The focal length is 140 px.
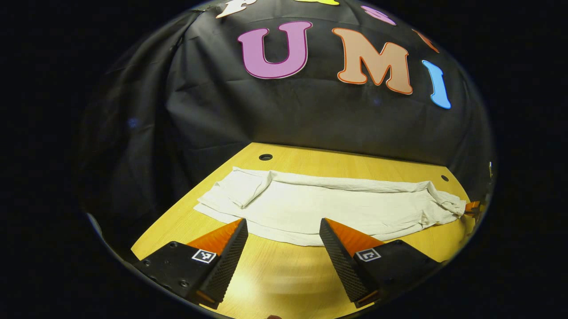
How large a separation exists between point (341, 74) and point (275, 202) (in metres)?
0.513

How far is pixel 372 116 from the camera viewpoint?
1.449 feet

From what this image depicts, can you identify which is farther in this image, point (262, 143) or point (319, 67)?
point (262, 143)

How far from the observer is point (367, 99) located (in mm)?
407

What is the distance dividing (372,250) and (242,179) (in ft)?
1.312

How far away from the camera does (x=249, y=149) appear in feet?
2.106

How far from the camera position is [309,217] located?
290 mm

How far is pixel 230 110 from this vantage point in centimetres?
58.2

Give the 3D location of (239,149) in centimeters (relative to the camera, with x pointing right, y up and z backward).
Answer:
(-22.4, 7.6, -68.7)

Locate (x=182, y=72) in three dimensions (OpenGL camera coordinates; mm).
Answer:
(-510, 512, -431)

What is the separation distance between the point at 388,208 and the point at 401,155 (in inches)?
15.11

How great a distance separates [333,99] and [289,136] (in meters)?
0.257

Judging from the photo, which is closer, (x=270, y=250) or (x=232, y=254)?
(x=232, y=254)

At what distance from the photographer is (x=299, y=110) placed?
51.8cm

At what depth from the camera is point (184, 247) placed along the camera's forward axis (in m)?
0.064

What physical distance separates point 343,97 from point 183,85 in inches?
28.99

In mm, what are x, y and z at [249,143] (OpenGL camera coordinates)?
(-170, 107, -685)

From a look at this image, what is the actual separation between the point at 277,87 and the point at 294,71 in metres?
0.099

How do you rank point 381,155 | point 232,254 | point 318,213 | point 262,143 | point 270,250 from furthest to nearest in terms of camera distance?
point 262,143 > point 381,155 > point 318,213 > point 270,250 > point 232,254

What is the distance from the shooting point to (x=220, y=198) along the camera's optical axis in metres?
0.341

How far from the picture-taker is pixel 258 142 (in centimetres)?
68.1

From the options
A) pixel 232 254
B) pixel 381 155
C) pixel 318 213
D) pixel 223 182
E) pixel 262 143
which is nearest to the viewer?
pixel 232 254

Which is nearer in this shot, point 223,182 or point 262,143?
point 223,182
